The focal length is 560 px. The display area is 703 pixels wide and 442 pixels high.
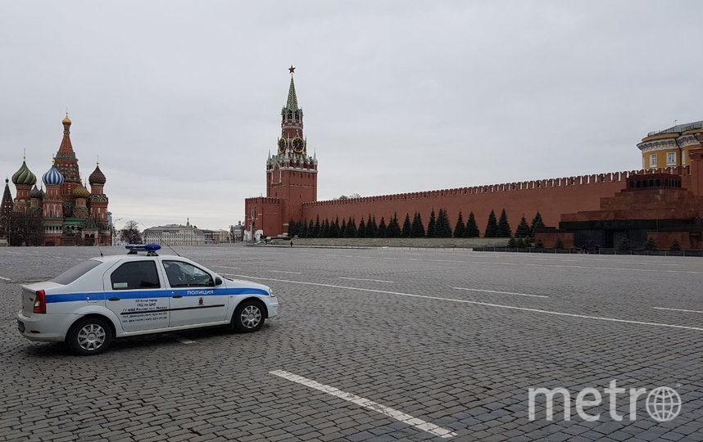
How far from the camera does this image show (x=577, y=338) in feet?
20.6

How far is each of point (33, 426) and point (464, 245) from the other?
42.0 meters

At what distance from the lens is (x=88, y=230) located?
7519 centimetres

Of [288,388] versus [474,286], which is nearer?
[288,388]

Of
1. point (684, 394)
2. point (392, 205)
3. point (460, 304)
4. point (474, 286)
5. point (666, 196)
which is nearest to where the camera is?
point (684, 394)

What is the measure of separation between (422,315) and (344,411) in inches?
165

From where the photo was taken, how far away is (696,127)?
5341cm

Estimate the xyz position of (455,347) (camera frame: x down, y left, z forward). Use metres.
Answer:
(1.32, -1.09, 5.85)

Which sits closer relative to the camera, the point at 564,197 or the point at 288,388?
the point at 288,388

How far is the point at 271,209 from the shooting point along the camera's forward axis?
76938 millimetres

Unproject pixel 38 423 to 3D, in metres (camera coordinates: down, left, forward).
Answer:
(1.34, 2.07, 3.70)

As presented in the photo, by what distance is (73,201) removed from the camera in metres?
77.8

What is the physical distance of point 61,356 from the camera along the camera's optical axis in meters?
5.60

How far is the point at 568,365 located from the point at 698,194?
36.1 m

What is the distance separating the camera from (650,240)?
3097 centimetres

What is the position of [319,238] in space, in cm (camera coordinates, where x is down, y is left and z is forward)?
(212, 390, 6756)

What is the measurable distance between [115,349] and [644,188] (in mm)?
34460

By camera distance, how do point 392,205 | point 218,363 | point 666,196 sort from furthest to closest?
point 392,205
point 666,196
point 218,363

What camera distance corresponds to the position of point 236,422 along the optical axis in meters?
3.69

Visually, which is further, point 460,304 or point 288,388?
point 460,304

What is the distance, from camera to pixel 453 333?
6.60 metres

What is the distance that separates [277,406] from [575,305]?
21.0ft

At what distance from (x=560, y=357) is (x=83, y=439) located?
13.6ft
